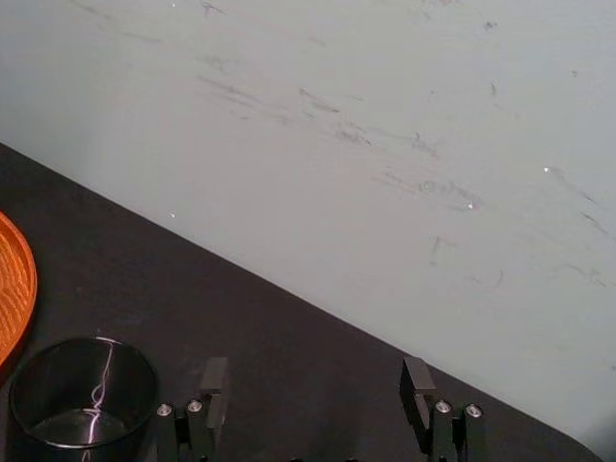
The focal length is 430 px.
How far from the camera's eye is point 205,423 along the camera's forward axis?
0.15m

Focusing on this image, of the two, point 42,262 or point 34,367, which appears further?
point 42,262

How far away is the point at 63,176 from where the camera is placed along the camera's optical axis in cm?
47.0

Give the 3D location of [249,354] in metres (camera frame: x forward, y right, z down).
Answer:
(0.337, -0.046, 0.098)

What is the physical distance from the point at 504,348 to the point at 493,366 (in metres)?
0.02

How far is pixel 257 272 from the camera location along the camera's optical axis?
44.5 centimetres

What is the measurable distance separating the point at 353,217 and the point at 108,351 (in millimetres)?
238

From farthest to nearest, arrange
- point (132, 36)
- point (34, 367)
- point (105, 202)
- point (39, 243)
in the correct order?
point (105, 202), point (132, 36), point (39, 243), point (34, 367)

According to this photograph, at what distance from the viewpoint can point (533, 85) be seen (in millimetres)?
324

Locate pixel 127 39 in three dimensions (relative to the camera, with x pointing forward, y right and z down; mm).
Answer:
(410, -173, -183)

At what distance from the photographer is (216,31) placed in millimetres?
382

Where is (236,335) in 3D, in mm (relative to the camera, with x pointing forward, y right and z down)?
(349, -59, 86)

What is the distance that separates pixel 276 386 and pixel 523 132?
0.27 metres

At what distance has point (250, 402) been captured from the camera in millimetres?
297

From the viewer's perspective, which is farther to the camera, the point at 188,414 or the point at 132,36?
the point at 132,36

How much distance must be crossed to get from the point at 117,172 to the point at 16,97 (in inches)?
5.66

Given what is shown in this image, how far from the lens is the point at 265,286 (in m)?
0.43

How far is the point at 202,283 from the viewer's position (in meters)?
0.39

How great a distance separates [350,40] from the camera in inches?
13.89

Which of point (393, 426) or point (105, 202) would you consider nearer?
point (393, 426)

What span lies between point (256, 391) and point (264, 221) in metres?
0.17

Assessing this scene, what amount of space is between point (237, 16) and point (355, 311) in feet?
0.95

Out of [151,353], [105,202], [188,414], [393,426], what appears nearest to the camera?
[188,414]
